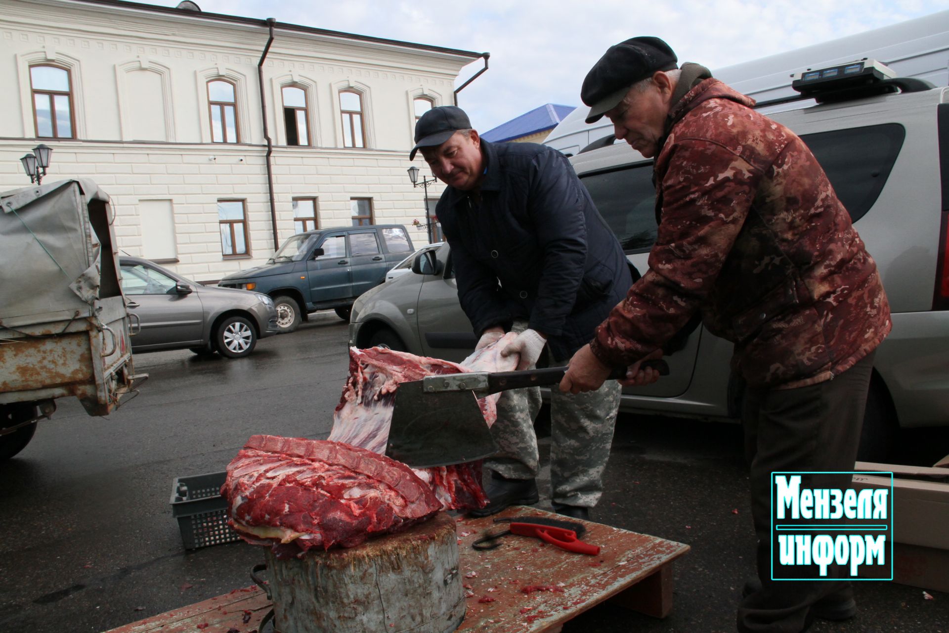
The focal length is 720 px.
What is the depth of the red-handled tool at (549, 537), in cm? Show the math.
Opposite edges: (511, 522), (600, 550)
Actual size across the line of sight ≈ 37.6 cm
Size in pixels = sqrt((600 - 511)^2 + (550 - 522)^2) = 93 px
Distance from the camera = focal length * actual size / size in pixels = 720 * 37.6 / 93 = 291.1 cm
